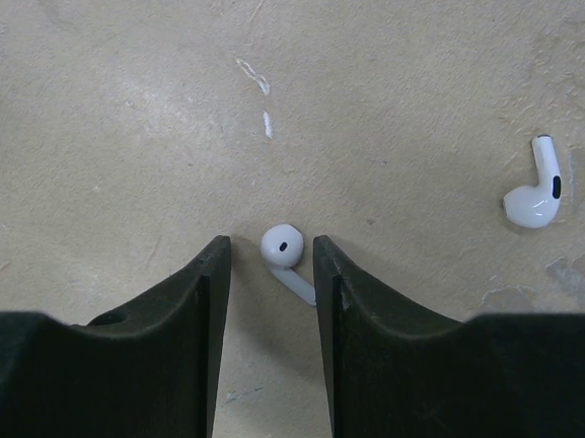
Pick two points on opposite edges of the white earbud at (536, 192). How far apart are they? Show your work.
Actual size ≈ 2.7 cm
Endpoints: (520, 225), (555, 155)
Size in the image = √((555 − 520)² + (225 − 155)²) = 78 px
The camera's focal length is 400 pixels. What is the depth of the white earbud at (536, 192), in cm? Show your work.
Distance from the camera = focal length × actual size ÷ size in the image = 400 × 2.7 ÷ 78 = 13.8 cm
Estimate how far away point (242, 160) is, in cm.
15.3
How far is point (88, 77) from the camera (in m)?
0.155
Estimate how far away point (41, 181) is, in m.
0.159
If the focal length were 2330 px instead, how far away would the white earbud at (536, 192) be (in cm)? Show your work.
Distance from the camera = focal length × actual size ÷ size in the image = 2330 × 2.7 ÷ 78 = 80.7 cm
